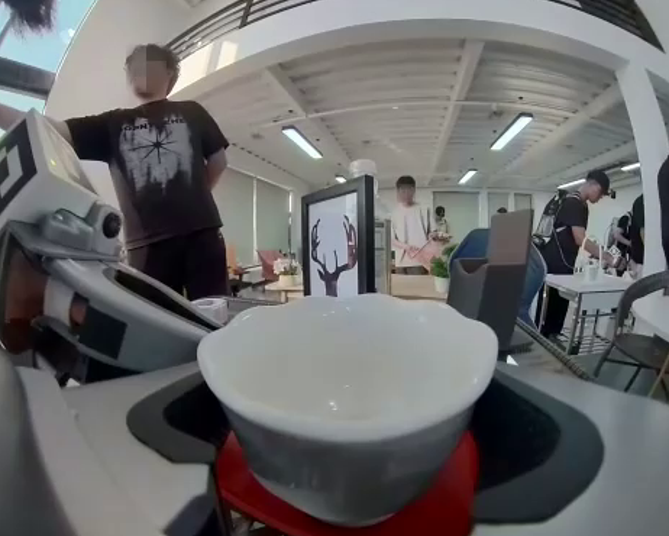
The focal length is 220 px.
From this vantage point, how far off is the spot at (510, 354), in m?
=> Approximately 0.194 m.
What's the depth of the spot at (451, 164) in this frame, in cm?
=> Maybe 410.1 cm.
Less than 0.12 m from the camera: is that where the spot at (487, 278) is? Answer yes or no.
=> No.
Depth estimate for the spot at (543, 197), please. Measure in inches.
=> About 144.1 in from the camera.
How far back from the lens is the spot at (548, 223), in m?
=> It's 1.321 m away.
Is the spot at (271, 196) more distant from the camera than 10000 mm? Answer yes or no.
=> No.
